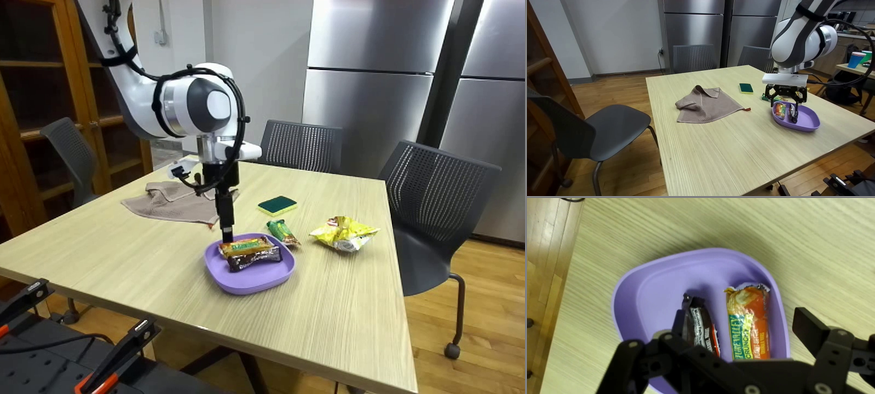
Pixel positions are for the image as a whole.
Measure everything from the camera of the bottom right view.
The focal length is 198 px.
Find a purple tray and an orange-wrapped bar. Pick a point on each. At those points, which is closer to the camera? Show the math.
Purple tray: at (657, 290), depth ≈ 23.5 cm
Orange-wrapped bar: at (748, 326), depth ≈ 19.4 cm
Depths: 19.4 < 23.5
Closer: orange-wrapped bar
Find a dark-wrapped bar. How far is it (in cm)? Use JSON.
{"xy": [701, 326], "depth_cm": 20.5}
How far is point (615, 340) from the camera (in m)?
0.279
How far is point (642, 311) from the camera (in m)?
0.251
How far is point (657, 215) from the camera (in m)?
0.203
